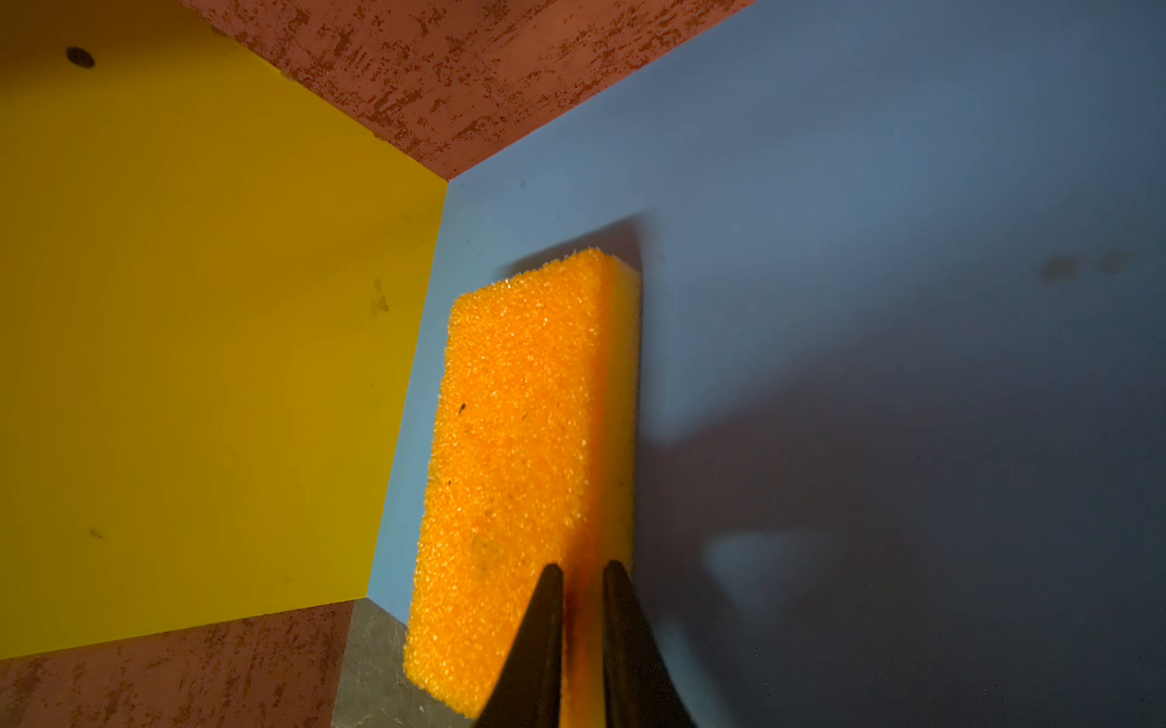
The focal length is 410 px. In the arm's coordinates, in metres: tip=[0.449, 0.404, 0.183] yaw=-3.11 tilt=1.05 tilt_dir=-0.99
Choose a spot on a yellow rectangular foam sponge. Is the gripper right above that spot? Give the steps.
Yellow rectangular foam sponge: at (528, 496)
Going straight down, the gripper lands at: (622, 578)
Error right in the image ≈ -0.011 m
Error up in the image ≈ 0.018 m
Image right, in the arm's axes = (cos(yaw), sin(yaw)) = (cos(-3.11), sin(-3.11)) = (-1.000, -0.032)
Image up, in the arm's axes = (-sin(yaw), cos(yaw)) = (0.032, -1.000)
Move = error right × image right + error up × image up = -0.011 × (-1.000, -0.032) + 0.018 × (0.032, -1.000) = (0.012, -0.018) m
Goal = tip + move = (0.449, 0.404) + (0.012, -0.018) = (0.461, 0.386) m
Length of the move = √(0.012² + (-0.018)²) = 0.022 m
Lined up (within 0.02 m)? 0.022 ≥ 0.02, so no
